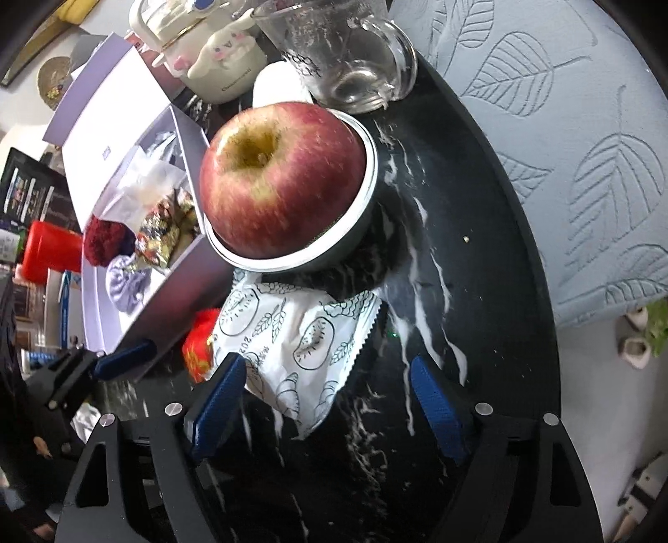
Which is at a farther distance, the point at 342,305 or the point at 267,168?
the point at 342,305

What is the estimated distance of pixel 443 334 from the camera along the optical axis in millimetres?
131

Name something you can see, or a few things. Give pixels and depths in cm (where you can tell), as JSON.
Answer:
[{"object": "grey leaf-patterned cushion", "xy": [563, 138]}, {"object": "glass mug", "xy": [346, 54]}, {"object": "cream character pot", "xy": [213, 54]}, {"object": "white packet", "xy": [301, 338], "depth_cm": 12.0}, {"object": "metal bowl", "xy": [355, 233]}, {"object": "red packet", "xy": [200, 346], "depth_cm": 13.9}]

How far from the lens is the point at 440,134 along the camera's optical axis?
0.15 m

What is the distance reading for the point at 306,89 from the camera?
173 millimetres

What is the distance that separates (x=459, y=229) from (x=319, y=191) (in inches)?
3.63

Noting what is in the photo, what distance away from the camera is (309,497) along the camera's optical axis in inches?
5.41

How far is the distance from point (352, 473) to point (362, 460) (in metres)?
0.01

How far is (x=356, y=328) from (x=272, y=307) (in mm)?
43

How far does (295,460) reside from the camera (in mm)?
146

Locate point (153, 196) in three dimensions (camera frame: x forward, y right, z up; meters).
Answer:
(0.166, -0.143, 0.072)

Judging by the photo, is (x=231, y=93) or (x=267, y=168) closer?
(x=267, y=168)

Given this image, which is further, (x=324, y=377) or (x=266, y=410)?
(x=266, y=410)

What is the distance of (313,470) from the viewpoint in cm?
14.1

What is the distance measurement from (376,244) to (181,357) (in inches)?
7.37

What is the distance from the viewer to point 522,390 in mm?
108

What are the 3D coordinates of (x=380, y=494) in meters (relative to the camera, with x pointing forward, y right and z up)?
(0.123, 0.034, -0.136)

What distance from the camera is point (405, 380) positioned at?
0.13 meters
